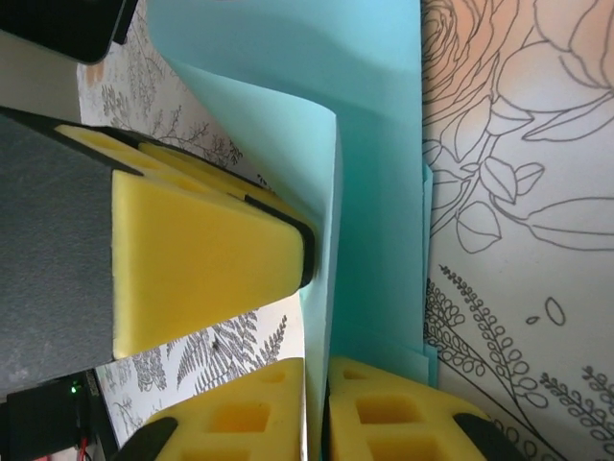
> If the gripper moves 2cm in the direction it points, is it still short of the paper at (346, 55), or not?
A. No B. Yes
B
